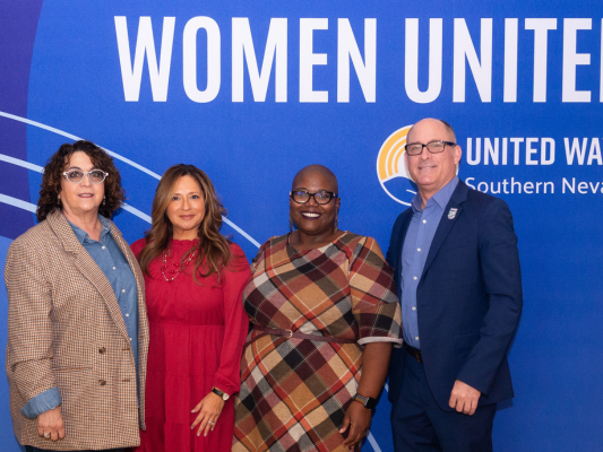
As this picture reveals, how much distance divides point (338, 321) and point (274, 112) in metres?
1.35

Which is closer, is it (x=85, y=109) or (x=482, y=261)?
(x=482, y=261)

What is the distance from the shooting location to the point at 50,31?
9.75 ft

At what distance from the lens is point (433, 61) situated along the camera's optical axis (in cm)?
291

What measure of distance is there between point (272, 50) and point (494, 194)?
154 centimetres

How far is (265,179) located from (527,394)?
6.52ft

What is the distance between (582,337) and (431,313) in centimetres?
128

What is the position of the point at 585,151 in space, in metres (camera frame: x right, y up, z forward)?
(1.64, 0.43, 2.91)

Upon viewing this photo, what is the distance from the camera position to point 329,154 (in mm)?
2969

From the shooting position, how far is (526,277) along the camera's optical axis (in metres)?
2.94

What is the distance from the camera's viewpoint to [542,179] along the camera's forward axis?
2925 mm

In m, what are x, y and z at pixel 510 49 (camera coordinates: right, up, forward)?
(1.20, 1.01, 2.89)

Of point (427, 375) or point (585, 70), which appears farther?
point (585, 70)

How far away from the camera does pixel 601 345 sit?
2918 mm

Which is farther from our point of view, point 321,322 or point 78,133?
point 78,133

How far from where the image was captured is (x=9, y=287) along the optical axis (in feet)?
6.62

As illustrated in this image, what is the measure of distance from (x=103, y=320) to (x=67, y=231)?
406mm

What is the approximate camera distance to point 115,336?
212 centimetres

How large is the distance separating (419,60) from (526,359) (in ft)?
6.06

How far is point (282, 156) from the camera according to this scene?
9.80ft

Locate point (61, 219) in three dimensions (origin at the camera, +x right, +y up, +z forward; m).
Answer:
(-1.02, 0.03, 2.16)
